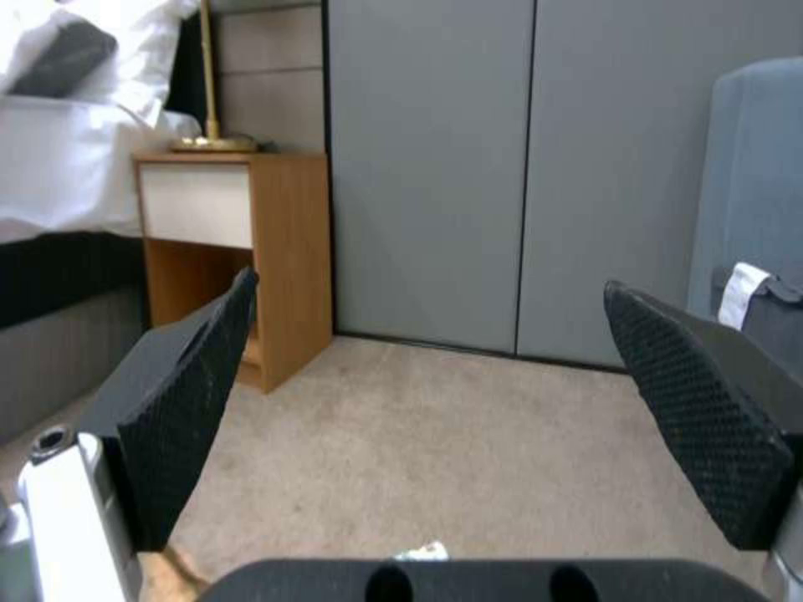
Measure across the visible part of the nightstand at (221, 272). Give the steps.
True span ≈ 48.9 cm
Endpoints: (147, 275), (329, 268)
Span in the image = √((329 - 147)² + (275 - 268)²) = 182 px
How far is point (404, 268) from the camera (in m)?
1.213
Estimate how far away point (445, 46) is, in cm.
106.1
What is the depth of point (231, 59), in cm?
123.6
